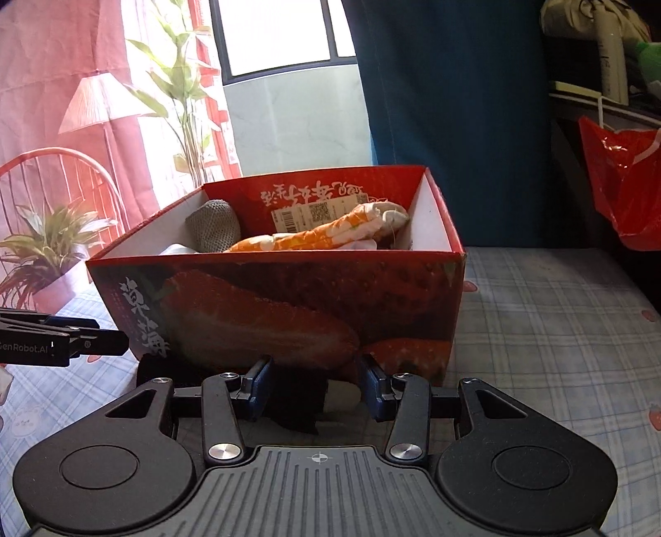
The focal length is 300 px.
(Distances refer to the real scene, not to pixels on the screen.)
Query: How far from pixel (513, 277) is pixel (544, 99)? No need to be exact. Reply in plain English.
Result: That's roughly 25 centimeters.
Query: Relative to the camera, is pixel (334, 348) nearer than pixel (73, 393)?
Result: Yep.
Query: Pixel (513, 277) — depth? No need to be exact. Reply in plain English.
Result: Roughly 33 centimeters from the viewpoint.
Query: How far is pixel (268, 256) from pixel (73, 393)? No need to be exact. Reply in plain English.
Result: roughly 31 centimeters
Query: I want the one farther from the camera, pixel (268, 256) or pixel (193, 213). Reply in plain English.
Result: Pixel (193, 213).
